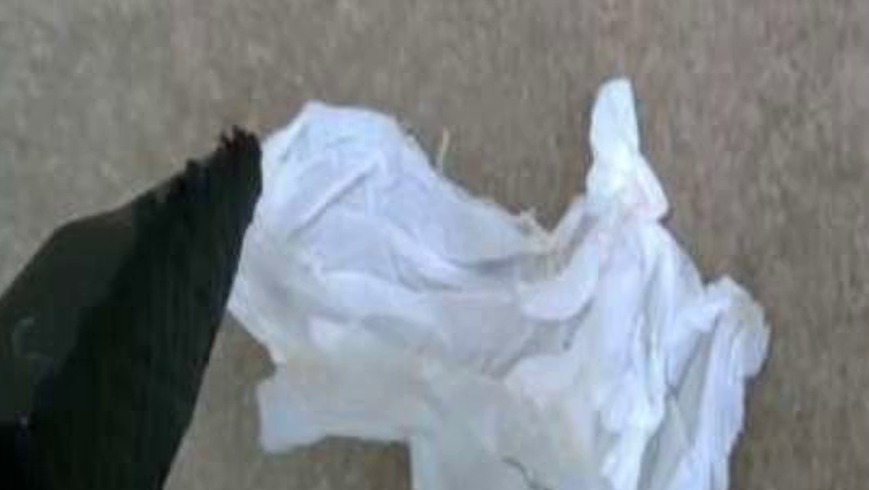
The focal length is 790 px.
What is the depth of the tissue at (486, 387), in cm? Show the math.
True size: about 10.2 cm
Edge pixels: (259, 404), (760, 367)
Size in the image = sqrt((760 - 259)^2 + (404 - 367)^2) = 502 px
Distance from the camera = focal length * true size / size in the image = 790 * 10.2 / 502 = 16.1 cm
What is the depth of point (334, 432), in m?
0.149
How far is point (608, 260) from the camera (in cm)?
16.2
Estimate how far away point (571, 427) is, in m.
0.152
